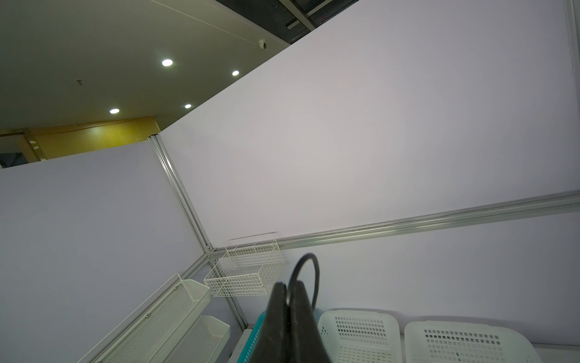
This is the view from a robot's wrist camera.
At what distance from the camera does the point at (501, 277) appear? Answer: About 54.2 cm
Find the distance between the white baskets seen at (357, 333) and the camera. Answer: About 71.1 cm
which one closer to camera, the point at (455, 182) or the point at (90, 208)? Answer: The point at (455, 182)
